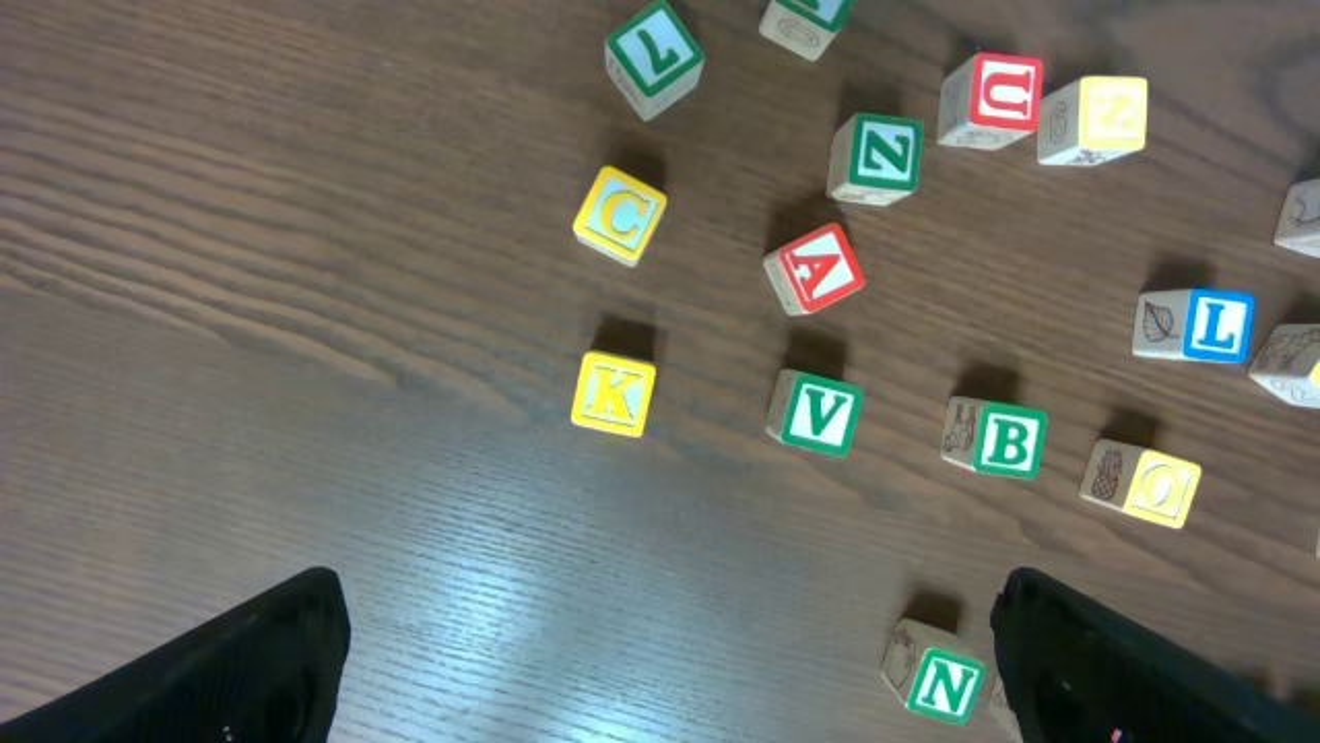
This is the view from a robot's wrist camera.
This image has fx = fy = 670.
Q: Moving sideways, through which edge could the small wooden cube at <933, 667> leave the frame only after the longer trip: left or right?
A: Left
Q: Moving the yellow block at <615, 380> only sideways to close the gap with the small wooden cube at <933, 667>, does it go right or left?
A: Right
